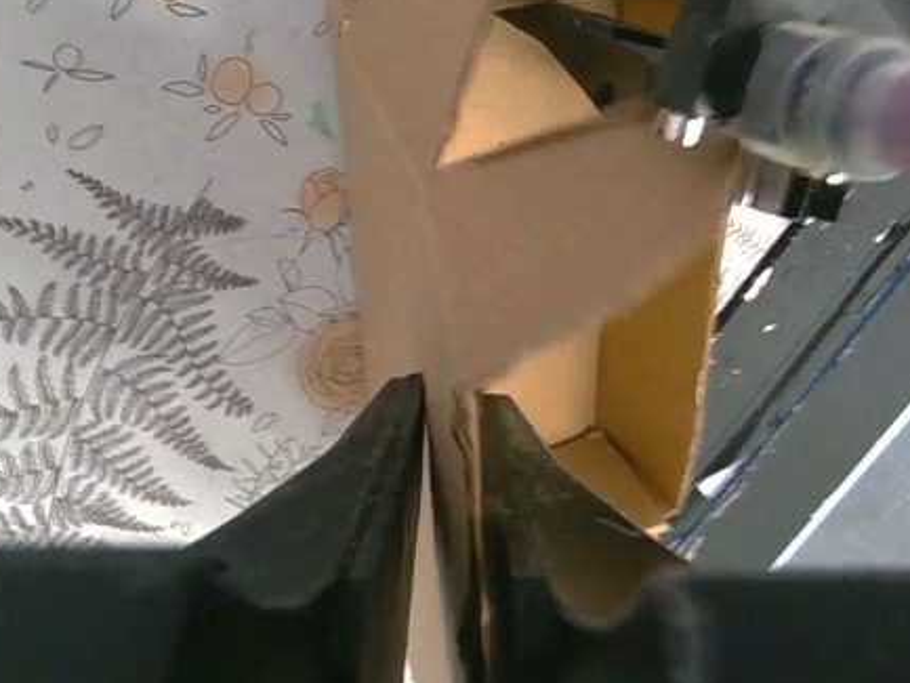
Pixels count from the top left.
the box at (539, 221) lateral side:
Right
